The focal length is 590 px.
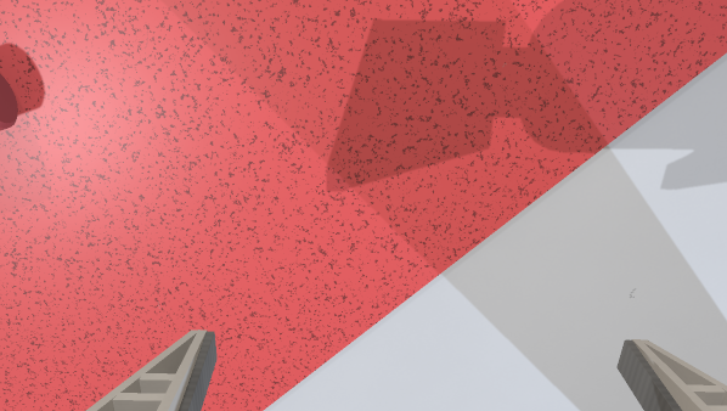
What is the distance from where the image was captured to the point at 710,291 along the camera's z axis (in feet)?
0.616

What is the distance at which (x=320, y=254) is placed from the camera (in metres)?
0.173

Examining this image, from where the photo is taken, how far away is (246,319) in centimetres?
18.2

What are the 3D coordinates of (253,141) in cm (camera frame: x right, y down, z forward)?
(-3.0, -1.7, 15.8)

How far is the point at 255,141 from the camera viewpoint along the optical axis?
0.518 feet

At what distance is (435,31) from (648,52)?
54 millimetres

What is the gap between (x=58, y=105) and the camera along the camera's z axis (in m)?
0.151

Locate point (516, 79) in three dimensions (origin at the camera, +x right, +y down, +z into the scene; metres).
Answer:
(0.039, -0.032, 0.154)

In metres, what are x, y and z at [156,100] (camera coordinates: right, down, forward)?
(-0.054, -0.027, 0.152)

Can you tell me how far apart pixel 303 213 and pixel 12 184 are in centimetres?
8.1

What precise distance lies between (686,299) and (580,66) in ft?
0.286

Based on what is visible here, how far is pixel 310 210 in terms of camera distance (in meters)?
0.167

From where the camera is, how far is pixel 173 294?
0.581ft

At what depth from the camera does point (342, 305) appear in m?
0.181

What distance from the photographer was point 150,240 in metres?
0.169
